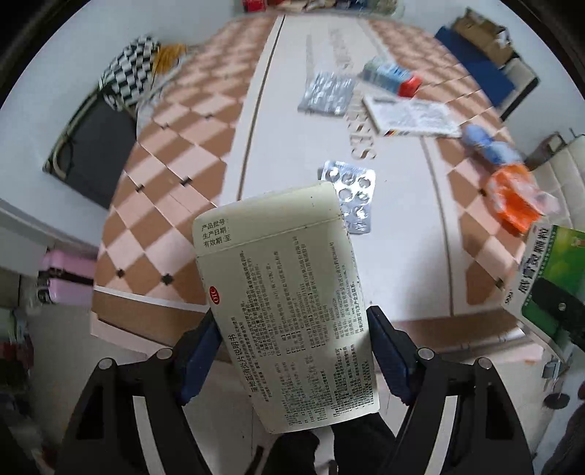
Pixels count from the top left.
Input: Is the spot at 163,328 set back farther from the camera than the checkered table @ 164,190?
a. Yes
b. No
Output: b
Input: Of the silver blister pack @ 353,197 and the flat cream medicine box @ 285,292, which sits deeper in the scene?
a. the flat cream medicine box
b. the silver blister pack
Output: b
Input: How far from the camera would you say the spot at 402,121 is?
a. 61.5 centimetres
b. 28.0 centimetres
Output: b
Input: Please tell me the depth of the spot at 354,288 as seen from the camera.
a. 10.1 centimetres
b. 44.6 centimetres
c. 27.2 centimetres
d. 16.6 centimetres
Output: a
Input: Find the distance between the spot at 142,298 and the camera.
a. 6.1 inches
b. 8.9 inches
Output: b
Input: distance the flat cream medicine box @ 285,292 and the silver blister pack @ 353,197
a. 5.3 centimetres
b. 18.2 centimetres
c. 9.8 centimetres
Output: b
